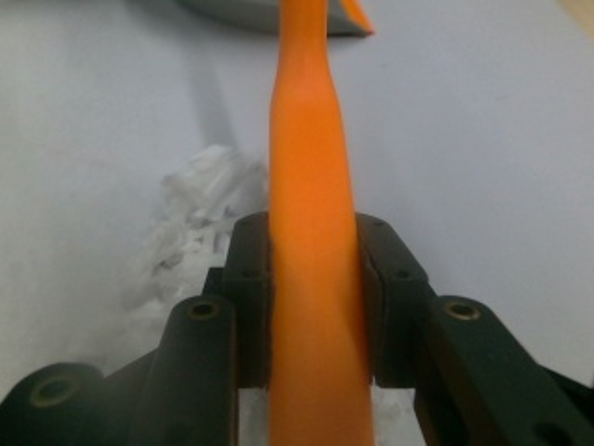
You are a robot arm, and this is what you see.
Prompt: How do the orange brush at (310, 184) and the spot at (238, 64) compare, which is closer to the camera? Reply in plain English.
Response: The orange brush at (310, 184), I think.

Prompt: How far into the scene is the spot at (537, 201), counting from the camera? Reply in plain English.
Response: The spot at (537, 201) sits about 22.0 centimeters away.

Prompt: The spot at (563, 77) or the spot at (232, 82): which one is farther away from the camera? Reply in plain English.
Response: The spot at (563, 77), I'd say.

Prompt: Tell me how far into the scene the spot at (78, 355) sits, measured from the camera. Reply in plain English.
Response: 15.4 centimeters.

